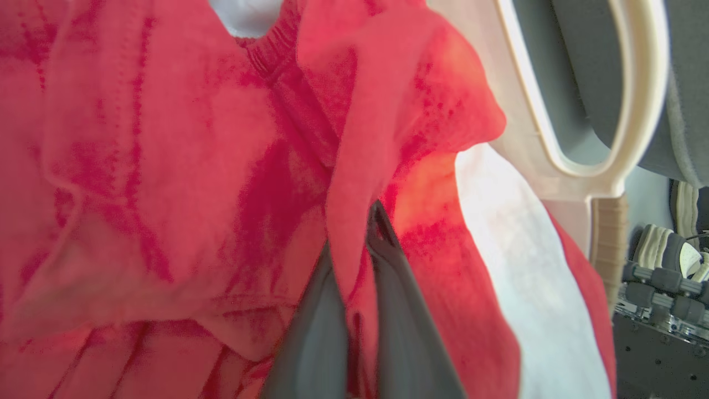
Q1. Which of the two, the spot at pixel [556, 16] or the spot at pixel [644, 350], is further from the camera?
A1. The spot at pixel [556, 16].

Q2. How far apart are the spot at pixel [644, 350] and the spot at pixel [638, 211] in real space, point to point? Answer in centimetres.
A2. 31.5 cm.

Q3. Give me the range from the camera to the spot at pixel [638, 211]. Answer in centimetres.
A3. 43.7 cm.

